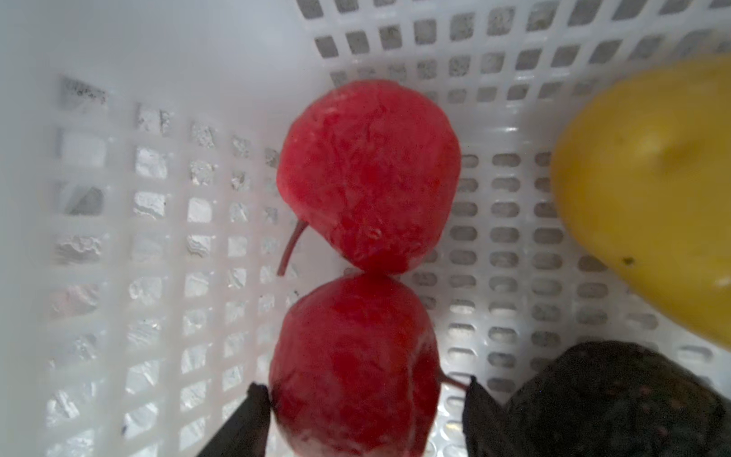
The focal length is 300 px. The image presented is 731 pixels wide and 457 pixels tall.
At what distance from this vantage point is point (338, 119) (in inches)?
3.30

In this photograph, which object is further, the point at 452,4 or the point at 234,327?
the point at 234,327

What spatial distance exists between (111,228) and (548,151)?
14.3 centimetres

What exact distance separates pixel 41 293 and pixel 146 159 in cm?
3.4

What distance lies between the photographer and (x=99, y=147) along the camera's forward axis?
0.223 ft

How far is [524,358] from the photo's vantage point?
121 mm

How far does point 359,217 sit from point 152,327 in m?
0.061

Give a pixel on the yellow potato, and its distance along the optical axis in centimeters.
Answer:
(690, 210), 7.2 centimeters

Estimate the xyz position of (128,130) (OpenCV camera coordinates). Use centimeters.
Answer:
(-5.7, -2.2, 7.3)

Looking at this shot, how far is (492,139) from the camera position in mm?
124

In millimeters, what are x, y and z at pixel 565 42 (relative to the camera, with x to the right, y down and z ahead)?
(59, -51, 89)

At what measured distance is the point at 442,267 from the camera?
0.129 metres

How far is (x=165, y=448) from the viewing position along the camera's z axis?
0.275 ft

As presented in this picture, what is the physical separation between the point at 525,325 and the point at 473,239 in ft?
0.123

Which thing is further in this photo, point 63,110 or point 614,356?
point 614,356

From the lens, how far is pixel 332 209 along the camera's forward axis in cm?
8.6

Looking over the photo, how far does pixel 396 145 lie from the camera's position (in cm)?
8.3

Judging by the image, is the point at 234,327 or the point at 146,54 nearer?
the point at 146,54
